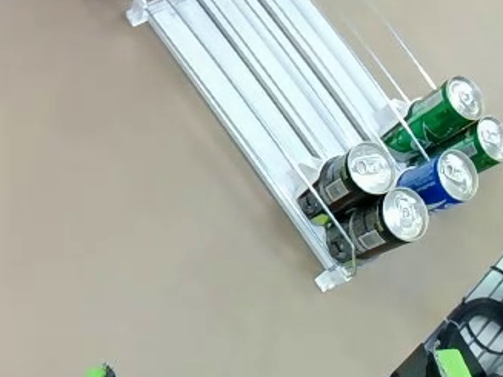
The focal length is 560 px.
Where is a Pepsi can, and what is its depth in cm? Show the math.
Location: (443, 180)
Opposite edges: (429, 162), (451, 205)
Size in the image = √((451 - 429)² + (205 - 162)²) = 48 px
Real size ≈ 4.7 cm
Distance = focal length × real size / size in the image = 560 × 4.7 / 48 = 54.8 cm
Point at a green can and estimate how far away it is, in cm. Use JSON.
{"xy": [437, 117], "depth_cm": 55.7}
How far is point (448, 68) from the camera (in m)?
0.74
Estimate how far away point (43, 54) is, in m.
0.56
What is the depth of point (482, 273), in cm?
66.9
